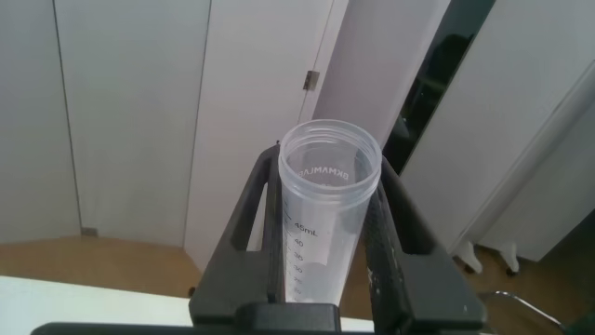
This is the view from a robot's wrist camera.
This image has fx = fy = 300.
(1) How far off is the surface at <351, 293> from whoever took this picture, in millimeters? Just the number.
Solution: 1316
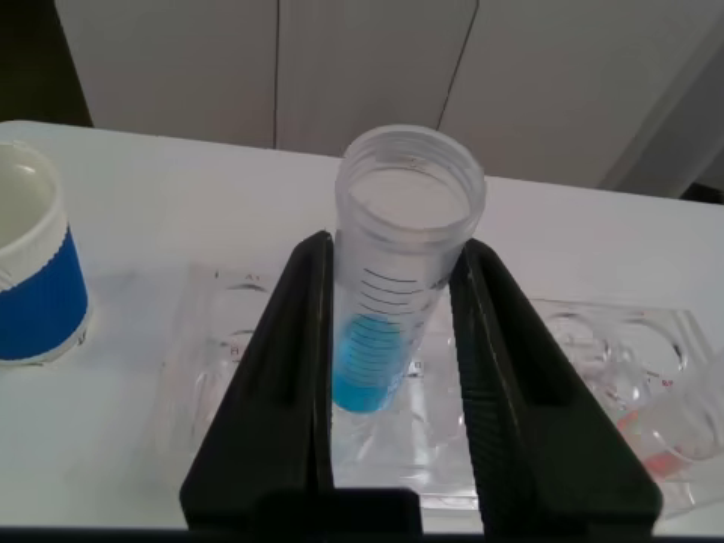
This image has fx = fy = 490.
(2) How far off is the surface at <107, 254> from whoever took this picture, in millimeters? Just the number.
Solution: 287
